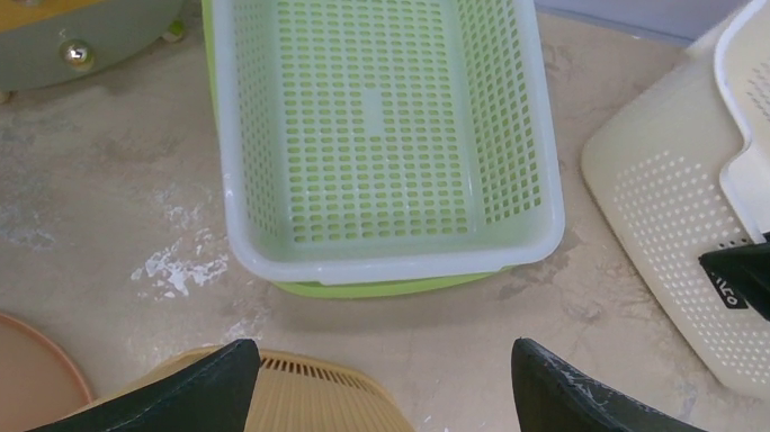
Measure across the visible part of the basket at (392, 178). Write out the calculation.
Real size ≈ 26.5 cm
Edge pixels: (220, 144), (549, 117)
Apparent size = √((549 − 220)² + (144 − 117)²) = 330 px
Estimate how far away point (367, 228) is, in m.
0.470
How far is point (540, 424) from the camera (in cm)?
12.0
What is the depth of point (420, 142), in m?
0.496
